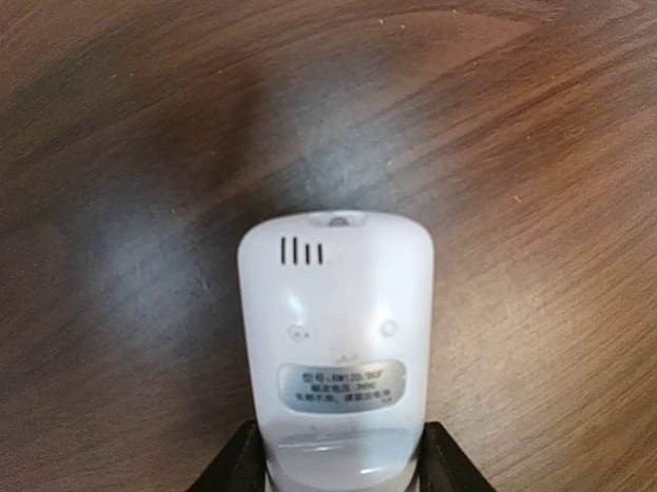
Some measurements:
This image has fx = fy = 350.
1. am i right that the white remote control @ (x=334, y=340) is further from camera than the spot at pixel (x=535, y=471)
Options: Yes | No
No
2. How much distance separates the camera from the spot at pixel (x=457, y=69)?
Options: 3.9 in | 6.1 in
3.9 in
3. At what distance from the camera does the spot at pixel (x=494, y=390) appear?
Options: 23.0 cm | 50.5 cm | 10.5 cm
10.5 cm
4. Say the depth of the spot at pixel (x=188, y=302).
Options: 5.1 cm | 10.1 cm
10.1 cm
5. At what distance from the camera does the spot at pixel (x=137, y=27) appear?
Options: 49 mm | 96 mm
96 mm
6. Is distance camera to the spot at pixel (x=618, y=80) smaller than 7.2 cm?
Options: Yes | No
No
